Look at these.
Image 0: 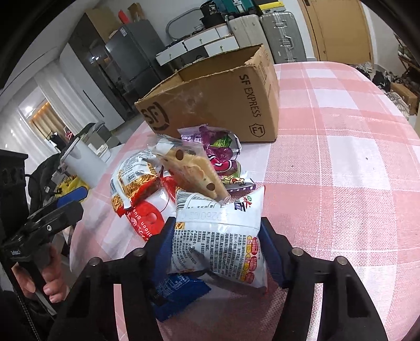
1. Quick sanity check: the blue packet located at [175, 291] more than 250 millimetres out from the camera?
no
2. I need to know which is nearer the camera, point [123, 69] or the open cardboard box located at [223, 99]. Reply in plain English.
The open cardboard box located at [223, 99] is nearer the lens.
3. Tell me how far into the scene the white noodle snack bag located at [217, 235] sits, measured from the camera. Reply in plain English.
Estimated at 99 millimetres.
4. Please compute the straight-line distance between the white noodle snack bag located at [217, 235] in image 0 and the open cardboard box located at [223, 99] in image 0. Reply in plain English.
My estimate is 156 millimetres.
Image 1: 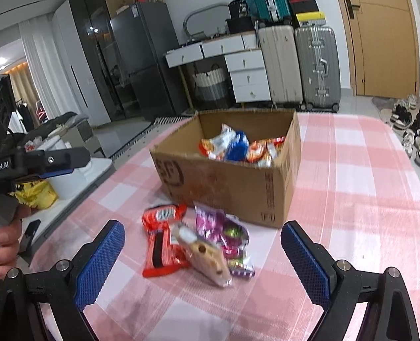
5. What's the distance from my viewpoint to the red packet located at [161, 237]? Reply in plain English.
Maybe 298 millimetres.
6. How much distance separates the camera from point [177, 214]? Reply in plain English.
Looks like 333 millimetres.
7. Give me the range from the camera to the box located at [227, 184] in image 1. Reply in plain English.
The depth is 266 millimetres.
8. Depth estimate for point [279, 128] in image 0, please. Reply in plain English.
Point [279, 128] in image 0 sits about 226 millimetres away.
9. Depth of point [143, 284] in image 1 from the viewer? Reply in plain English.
It's 255 millimetres away.
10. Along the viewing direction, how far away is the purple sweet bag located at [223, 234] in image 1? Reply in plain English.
The camera is 244 millimetres from the purple sweet bag located at [223, 234] in image 1.
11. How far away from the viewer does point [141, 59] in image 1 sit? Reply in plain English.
Depth: 2297 millimetres.
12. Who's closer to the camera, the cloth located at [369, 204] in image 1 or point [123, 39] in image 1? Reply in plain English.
Should be the cloth located at [369, 204] in image 1.
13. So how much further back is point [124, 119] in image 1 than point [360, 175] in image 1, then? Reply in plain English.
by 3105 millimetres
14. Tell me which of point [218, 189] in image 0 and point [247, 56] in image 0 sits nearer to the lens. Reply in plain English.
Point [218, 189] in image 0 is nearer the lens.
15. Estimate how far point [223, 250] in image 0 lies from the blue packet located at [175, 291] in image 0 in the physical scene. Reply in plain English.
Approximately 62 millimetres.
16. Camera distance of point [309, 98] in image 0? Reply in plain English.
About 246 millimetres.
